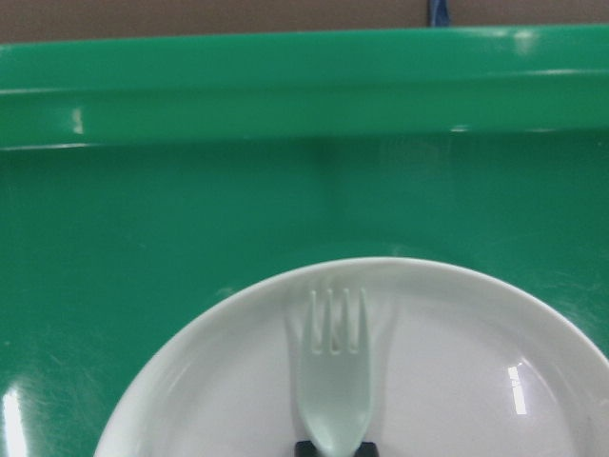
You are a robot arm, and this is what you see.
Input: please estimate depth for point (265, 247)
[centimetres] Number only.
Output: 15.4
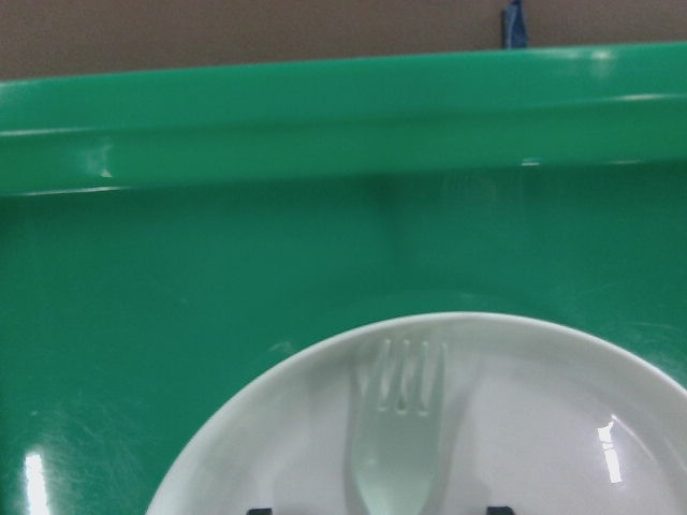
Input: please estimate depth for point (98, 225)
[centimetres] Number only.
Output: 15.1
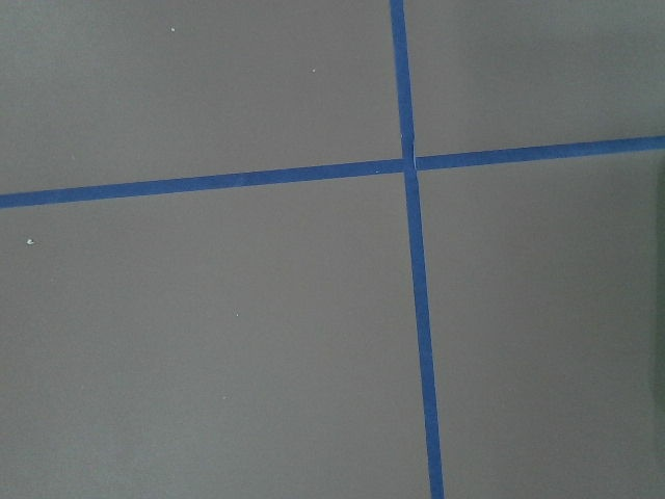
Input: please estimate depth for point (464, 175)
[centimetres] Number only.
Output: 35.2
